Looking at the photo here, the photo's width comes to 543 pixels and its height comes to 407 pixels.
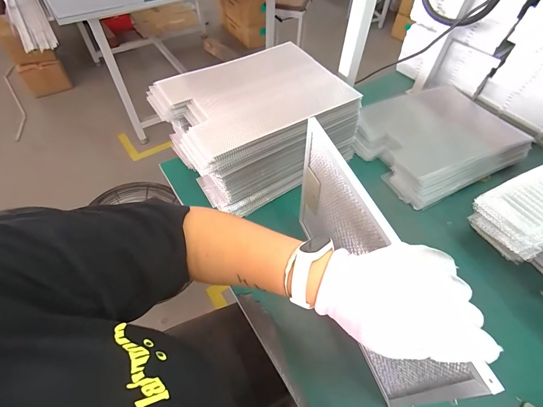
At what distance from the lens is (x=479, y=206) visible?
49.0cm

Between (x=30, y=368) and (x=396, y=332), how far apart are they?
0.867 feet

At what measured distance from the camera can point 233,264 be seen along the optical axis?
33.7cm

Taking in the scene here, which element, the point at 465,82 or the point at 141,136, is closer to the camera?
the point at 465,82

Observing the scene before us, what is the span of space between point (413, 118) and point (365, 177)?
0.178 m

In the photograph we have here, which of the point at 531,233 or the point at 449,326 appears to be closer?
the point at 449,326

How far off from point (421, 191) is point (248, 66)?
452mm

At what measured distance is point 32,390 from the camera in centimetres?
18.0

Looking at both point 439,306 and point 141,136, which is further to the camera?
point 141,136

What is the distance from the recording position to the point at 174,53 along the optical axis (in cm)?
255.3

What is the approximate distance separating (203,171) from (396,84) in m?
0.756

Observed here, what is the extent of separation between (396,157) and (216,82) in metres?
0.415

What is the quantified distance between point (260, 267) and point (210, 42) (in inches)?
105.84

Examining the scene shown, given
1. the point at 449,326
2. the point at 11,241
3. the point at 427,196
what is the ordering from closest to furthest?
the point at 11,241
the point at 449,326
the point at 427,196

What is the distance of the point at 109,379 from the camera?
22.2cm

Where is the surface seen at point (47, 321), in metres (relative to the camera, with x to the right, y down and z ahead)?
(-0.154, 0.081, 0.205)

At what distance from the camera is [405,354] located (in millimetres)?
252

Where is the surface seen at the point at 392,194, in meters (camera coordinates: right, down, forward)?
(0.272, -0.020, 0.669)

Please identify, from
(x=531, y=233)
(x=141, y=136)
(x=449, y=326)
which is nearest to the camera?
(x=449, y=326)

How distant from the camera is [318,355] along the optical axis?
49.7 centimetres

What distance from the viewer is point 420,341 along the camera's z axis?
24.5 centimetres

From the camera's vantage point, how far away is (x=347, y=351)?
0.496 meters

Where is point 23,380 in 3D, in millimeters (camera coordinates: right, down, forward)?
(-149, 107, 179)
